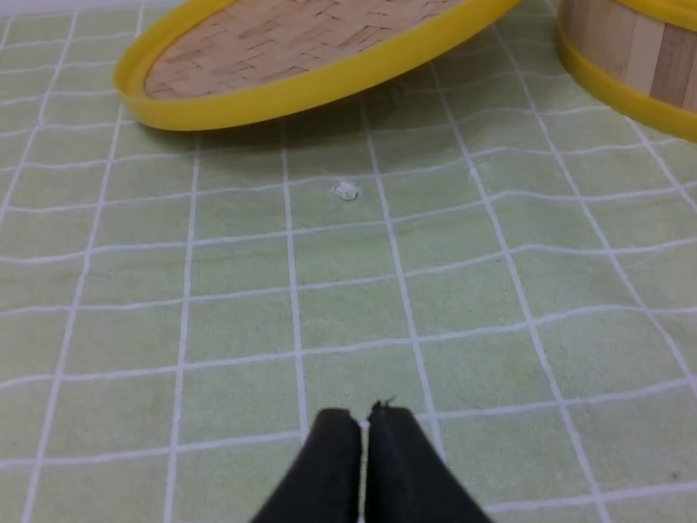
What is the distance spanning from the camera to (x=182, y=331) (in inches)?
13.11

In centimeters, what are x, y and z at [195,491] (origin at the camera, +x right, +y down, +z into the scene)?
(-5.3, 8.0, 27.4)

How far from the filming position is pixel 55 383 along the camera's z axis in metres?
0.315

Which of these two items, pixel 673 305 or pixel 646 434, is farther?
pixel 673 305

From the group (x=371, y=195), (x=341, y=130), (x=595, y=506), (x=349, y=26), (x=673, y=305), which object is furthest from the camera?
(x=349, y=26)

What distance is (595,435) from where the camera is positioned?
0.923 feet

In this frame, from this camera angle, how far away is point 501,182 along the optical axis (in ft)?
1.298

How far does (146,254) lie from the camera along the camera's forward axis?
0.373 metres

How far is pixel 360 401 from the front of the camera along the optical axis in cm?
29.9

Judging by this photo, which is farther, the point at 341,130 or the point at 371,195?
the point at 341,130

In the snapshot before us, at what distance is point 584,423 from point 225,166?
235mm

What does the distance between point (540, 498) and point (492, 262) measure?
117 millimetres

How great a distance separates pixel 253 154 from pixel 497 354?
0.624 feet

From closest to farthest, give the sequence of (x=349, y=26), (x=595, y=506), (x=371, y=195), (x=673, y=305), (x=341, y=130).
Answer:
1. (x=595, y=506)
2. (x=673, y=305)
3. (x=371, y=195)
4. (x=341, y=130)
5. (x=349, y=26)

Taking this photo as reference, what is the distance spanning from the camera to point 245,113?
37.5cm

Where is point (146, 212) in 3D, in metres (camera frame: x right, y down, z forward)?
(-0.103, -0.025, 0.398)

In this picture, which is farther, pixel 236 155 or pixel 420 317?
pixel 236 155

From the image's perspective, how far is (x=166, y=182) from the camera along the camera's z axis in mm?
416

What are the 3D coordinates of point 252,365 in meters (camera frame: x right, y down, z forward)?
(-0.039, 0.042, 0.317)

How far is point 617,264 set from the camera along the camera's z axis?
346 millimetres

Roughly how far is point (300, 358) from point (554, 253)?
0.410ft

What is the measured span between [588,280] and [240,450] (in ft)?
0.540

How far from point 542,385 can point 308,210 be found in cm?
15.0
